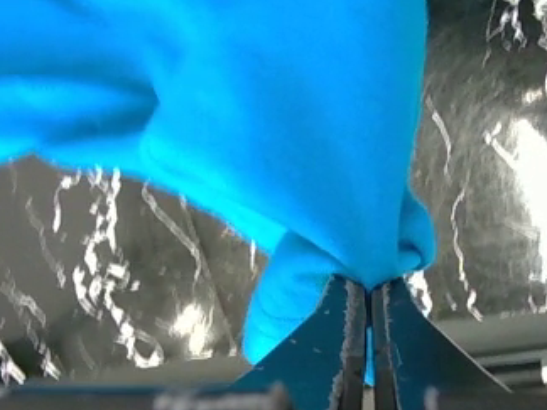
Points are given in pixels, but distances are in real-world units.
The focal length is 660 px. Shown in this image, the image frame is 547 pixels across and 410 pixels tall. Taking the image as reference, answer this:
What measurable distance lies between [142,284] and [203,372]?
0.080 metres

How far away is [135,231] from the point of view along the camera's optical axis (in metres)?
0.477

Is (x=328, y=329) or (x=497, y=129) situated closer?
(x=328, y=329)

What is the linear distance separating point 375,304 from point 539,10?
284 millimetres

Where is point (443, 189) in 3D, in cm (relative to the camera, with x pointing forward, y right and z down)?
(39.3, 10.3, -0.9)

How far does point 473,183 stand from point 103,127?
21.1 cm

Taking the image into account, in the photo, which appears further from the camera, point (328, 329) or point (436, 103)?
point (436, 103)

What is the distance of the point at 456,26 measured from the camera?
1.169 ft

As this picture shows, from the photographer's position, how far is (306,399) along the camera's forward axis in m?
0.076

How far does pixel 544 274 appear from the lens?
39.0cm

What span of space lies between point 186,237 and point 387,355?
379 mm

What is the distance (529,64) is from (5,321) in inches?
16.97

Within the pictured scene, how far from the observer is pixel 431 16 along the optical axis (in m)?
0.359

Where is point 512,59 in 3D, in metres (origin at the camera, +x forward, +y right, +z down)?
(0.353, 0.133, -0.081)

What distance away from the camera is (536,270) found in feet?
1.285

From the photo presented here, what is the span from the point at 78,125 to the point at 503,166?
238mm

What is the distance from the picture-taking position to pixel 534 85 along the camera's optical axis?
13.91 inches

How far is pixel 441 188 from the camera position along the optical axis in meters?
0.393

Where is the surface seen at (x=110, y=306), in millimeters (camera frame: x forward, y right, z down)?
(509, -117, 74)

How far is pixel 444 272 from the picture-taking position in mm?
412
